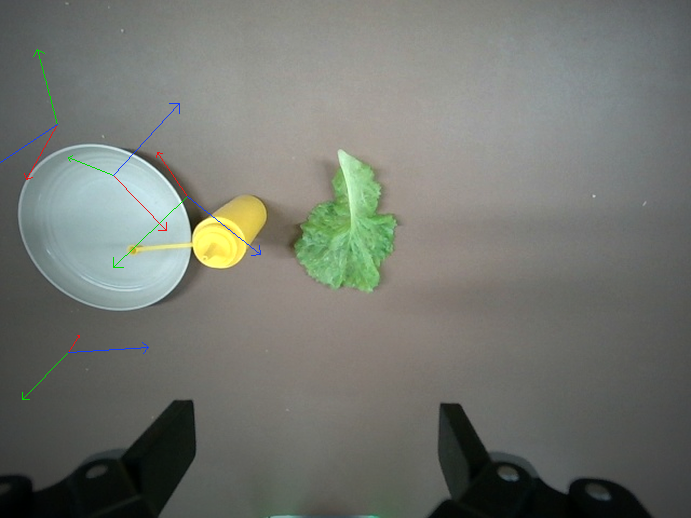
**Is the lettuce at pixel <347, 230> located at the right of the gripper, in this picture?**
Yes.

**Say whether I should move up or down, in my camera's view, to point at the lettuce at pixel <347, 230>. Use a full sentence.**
Judging by the wrist camera, the tool tip reaches alignment with the lettuce at pixel <347, 230> by moving up.

